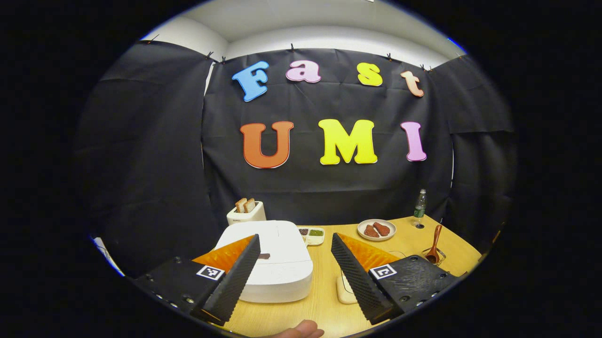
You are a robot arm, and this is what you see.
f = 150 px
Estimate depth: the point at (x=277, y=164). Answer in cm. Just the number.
81.5
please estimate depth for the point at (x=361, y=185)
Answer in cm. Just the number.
80.6
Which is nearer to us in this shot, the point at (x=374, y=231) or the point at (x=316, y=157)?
point at (x=374, y=231)
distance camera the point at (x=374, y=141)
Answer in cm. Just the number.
79.3
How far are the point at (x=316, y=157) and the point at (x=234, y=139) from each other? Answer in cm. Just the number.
48.7
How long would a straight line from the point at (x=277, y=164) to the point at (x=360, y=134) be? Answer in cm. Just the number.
51.5
